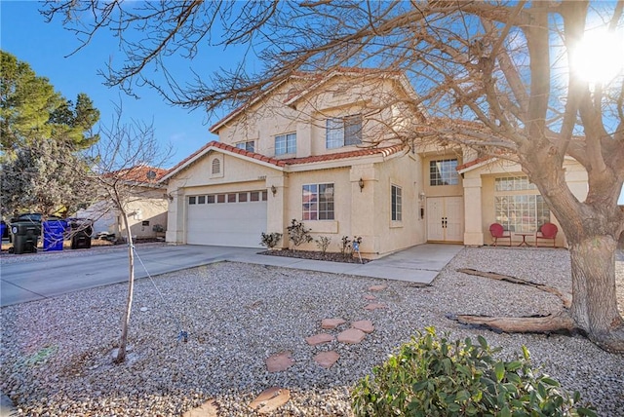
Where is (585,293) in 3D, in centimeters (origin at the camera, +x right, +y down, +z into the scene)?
(384, 120, 408)

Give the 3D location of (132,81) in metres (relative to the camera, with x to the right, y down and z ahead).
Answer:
(-2.14, -1.52, 3.47)

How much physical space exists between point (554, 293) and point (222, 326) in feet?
21.4

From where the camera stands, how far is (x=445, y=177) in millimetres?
16281

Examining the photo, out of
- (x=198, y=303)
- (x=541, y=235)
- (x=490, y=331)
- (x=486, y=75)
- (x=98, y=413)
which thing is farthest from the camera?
(x=541, y=235)

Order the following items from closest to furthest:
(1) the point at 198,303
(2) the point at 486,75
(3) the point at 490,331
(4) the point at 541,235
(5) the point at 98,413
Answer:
1. (5) the point at 98,413
2. (2) the point at 486,75
3. (3) the point at 490,331
4. (1) the point at 198,303
5. (4) the point at 541,235

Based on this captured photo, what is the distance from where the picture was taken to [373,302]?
18.2 ft

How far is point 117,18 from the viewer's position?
2.96 meters

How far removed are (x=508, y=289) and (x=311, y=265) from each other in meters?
5.16

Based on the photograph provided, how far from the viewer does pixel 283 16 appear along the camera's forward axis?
3285 millimetres

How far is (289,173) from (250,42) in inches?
355

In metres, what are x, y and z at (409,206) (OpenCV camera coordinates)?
(4.69, -0.12, 13.91)

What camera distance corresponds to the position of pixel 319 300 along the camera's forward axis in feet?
18.7

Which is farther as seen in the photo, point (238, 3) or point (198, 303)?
point (198, 303)

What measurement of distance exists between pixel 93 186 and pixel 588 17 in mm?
6775

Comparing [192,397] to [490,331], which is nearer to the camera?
[192,397]

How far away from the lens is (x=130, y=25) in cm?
306

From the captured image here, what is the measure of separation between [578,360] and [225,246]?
13.2 m

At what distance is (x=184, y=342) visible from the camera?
400cm

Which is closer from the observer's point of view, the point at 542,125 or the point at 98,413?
the point at 98,413

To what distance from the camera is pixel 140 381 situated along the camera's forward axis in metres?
3.11

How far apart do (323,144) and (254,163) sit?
3143mm

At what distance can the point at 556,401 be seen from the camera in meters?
1.40
